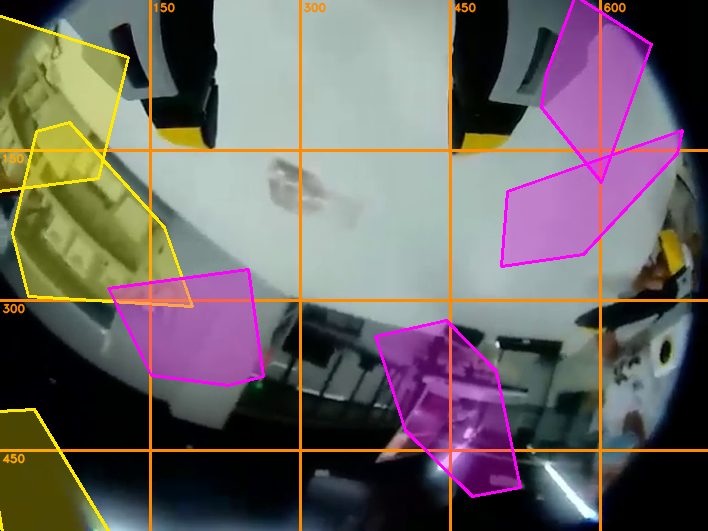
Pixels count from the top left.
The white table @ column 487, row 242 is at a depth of 21.7 centimetres.
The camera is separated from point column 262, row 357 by 256.9 centimetres.
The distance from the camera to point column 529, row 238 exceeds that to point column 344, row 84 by 3.4 centimetres.
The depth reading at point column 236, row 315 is 244.2 centimetres.
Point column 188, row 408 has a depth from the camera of 193.5 centimetres.
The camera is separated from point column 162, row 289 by 202.0 centimetres.
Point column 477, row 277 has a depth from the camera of 27.9 centimetres.
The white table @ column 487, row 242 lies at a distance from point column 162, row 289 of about 279.5 centimetres.
